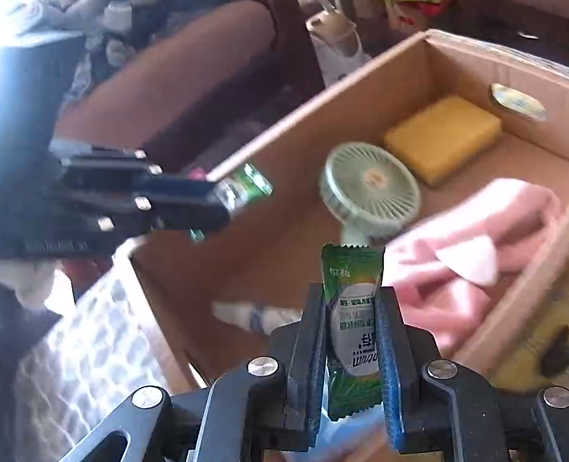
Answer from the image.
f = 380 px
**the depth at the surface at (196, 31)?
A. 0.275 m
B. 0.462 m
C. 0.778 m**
C. 0.778 m

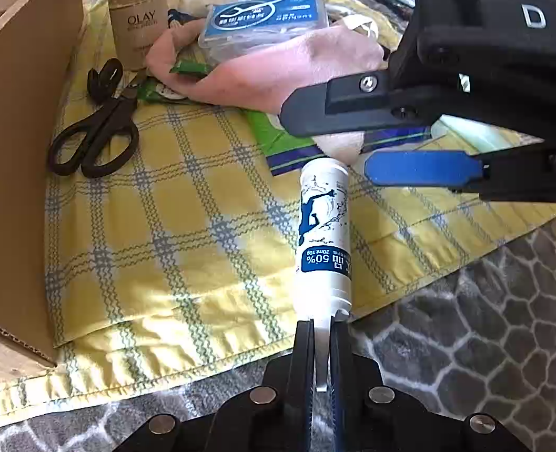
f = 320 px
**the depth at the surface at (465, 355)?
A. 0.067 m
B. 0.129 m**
B. 0.129 m

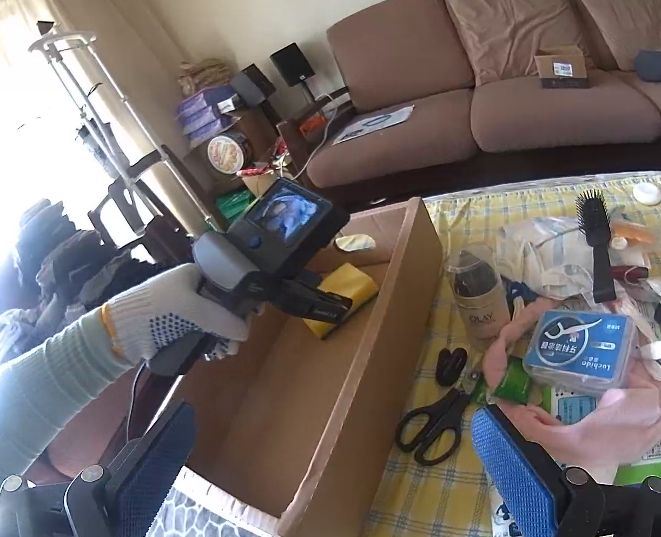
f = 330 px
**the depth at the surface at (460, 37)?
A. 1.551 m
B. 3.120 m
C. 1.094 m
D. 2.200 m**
C. 1.094 m

